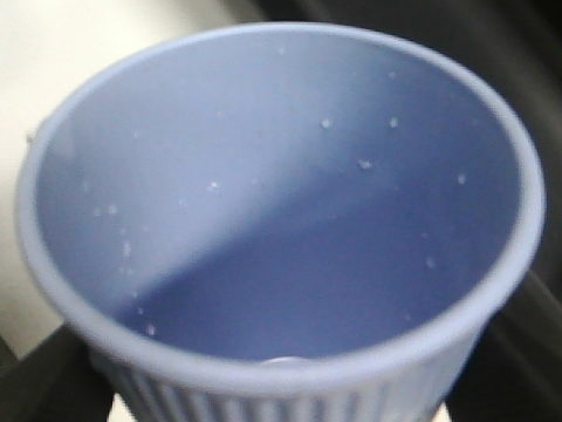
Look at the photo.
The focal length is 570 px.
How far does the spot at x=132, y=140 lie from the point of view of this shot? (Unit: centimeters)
11.4
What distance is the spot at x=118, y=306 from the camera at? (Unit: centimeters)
11.8
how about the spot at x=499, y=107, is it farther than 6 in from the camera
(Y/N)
N
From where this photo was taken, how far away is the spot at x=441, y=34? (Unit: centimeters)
29.8
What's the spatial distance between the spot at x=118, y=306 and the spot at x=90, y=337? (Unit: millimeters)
48
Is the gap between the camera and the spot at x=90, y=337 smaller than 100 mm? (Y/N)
Y
